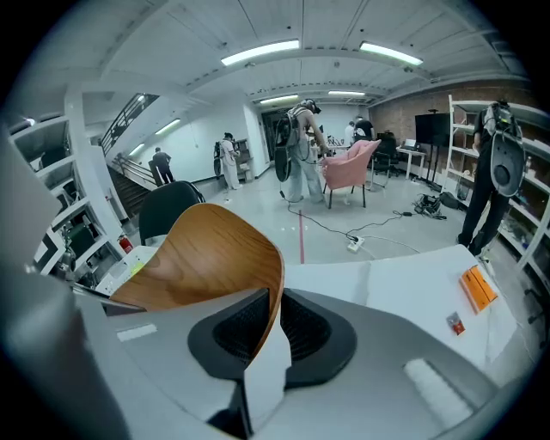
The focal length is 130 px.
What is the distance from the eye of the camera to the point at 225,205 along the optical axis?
93.44 inches

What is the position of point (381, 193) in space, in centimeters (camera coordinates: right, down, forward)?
(180.4, -52.4, 182.6)

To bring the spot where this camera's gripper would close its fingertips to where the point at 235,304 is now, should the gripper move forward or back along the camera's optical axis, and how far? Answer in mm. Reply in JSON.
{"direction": "back", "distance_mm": 36}

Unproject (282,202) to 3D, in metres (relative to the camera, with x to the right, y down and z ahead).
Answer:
(0.115, -0.354, 2.061)

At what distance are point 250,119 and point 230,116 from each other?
662mm

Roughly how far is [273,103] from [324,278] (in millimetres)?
6003

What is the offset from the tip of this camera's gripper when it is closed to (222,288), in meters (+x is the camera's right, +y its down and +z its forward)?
(-0.063, 0.031, 0.048)

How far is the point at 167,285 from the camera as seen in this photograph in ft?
0.522

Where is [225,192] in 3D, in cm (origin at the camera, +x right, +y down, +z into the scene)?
(-130.9, -85.8, 326.3)

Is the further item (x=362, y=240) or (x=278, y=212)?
(x=278, y=212)

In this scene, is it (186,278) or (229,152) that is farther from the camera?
(229,152)

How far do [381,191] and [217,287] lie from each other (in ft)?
8.993

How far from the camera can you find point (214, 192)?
338.8cm

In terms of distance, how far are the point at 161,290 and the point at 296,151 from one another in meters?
1.775

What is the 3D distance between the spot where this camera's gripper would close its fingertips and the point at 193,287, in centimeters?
11.8

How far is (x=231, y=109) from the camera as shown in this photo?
2.990 metres

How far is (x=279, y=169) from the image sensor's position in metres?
1.666

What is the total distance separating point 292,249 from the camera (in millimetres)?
1131

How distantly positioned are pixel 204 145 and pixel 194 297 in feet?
16.168

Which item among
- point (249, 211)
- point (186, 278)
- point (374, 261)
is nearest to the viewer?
point (186, 278)

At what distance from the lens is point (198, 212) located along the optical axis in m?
0.206

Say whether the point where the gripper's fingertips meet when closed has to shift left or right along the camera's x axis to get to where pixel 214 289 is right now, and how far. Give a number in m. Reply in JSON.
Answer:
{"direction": "left", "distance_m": 0.072}

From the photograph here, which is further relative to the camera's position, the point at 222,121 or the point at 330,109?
the point at 330,109

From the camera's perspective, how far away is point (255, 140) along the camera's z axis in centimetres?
390.0

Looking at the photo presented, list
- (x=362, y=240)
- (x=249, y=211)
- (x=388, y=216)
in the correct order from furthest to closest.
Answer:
(x=249, y=211) → (x=388, y=216) → (x=362, y=240)

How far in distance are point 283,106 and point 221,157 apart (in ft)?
12.284

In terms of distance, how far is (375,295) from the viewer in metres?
0.294
